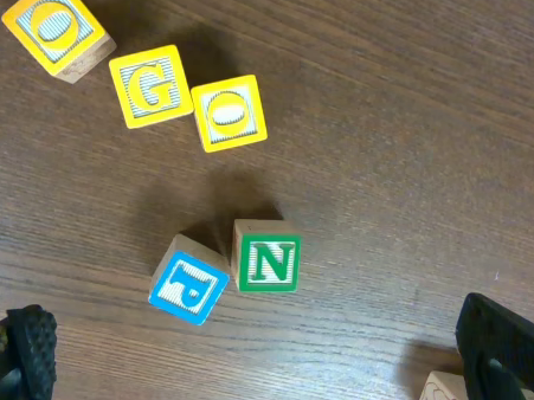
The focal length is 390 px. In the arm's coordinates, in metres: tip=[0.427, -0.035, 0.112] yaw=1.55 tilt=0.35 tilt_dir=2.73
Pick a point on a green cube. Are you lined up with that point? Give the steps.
Green cube: pixel (265, 239)
Spot straight below the gripper: (212, 221)
Offset right in the image: about 0.024 m
Offset up in the image: about -0.004 m
Image right, in the arm's axes = (cos(yaw), sin(yaw)) = (cos(1.55), sin(1.55)) = (0.021, 1.000)
Image up, in the arm's axes = (-sin(yaw), cos(yaw)) = (-1.000, 0.021)
Move = offset right * image right + offset up * image up = 0.024 * (0.021, 1.000) + (-0.004) * (-1.000, 0.021) = (0.005, 0.024) m
Target = tip + move = (0.427, -0.035) + (0.005, 0.024) = (0.432, -0.011) m
Length of the move = sqrt(0.005^2 + 0.024^2) = 0.025 m
Lined up (within 0.02 m)? 0.025 >= 0.02, so no
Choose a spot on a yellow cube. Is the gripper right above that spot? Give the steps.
Yellow cube: pixel (229, 115)
Spot straight below the gripper: (212, 221)
Offset right in the image: about 0.006 m
Offset up in the image: about 0.056 m
Image right, in the arm's axes = (cos(yaw), sin(yaw)) = (cos(1.55), sin(1.55)) = (0.021, 1.000)
Image up, in the arm's axes = (-sin(yaw), cos(yaw)) = (-1.000, 0.021)
Move = offset right * image right + offset up * image up = 0.006 * (0.021, 1.000) + 0.056 * (-1.000, 0.021) = (-0.056, 0.007) m
Target = tip + move = (0.427, -0.035) + (-0.056, 0.007) = (0.371, -0.028) m
Length of the move = sqrt((-0.056)^2 + 0.007^2) = 0.056 m
Lined up (within 0.02 m)? 0.056 >= 0.02, so no
